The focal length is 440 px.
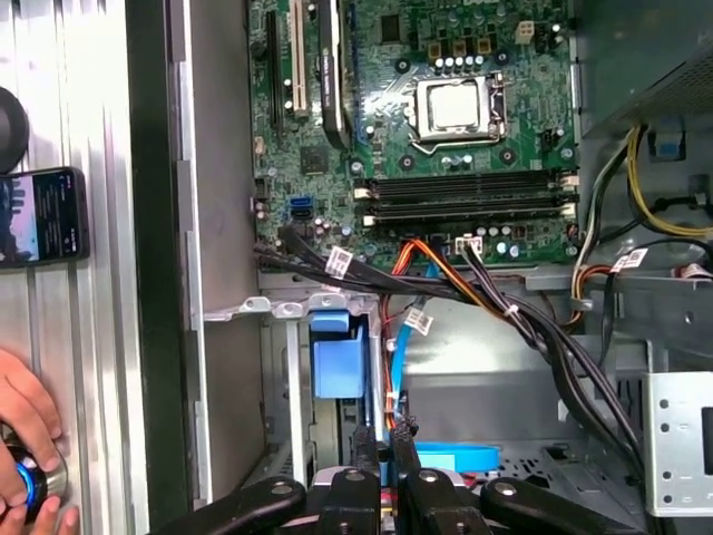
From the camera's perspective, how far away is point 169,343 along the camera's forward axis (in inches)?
7.48

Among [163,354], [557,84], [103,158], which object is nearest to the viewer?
[163,354]

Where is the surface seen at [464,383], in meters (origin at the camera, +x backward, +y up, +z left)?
(-0.349, -0.088, -0.085)

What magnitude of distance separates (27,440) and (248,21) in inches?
15.00

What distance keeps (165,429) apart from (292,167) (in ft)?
0.71

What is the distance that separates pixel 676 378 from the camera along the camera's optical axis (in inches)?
7.15

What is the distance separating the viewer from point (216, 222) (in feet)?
0.88

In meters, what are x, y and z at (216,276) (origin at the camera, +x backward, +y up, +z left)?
(-0.261, -0.003, 0.083)

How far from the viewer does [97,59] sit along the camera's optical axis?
0.38 metres

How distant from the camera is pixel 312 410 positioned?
0.21 metres

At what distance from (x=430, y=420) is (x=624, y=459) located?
0.15m

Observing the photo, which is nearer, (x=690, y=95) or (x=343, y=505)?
(x=343, y=505)

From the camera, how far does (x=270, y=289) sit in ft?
1.16

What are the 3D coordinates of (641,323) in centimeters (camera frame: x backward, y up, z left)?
(-24.6, -2.9, -16.0)

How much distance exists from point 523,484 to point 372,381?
0.350 ft

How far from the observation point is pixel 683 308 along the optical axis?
0.21m

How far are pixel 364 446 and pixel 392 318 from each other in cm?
15.3

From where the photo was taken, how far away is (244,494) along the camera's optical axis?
10.3 centimetres

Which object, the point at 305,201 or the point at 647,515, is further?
the point at 305,201

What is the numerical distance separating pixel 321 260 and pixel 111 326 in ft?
0.72

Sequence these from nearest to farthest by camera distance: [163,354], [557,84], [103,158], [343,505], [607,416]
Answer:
[343,505], [163,354], [607,416], [557,84], [103,158]

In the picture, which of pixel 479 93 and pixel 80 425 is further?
pixel 80 425

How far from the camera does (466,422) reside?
349 millimetres
